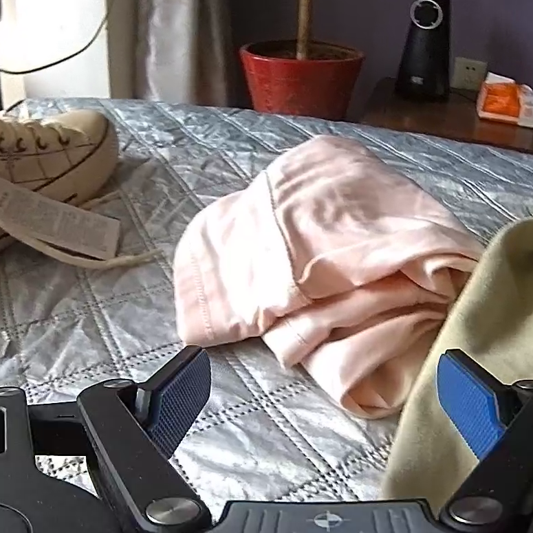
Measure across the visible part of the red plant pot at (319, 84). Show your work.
Actual span ≈ 20.5 cm
Edges: (245, 72), (354, 84)
Span in the image = √((354 - 245)² + (84 - 72)²) = 110 px
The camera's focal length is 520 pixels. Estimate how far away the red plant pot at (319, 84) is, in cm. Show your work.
Distance = focal length · actual span / span in the image = 520 · 20.5 / 110 = 96.9 cm
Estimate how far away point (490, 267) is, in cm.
20.6
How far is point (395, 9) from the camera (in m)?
1.150
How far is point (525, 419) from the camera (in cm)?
8.3
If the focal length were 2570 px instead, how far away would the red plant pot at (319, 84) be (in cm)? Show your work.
Distance = focal length · actual span / span in the image = 2570 · 20.5 / 110 = 479.0 cm
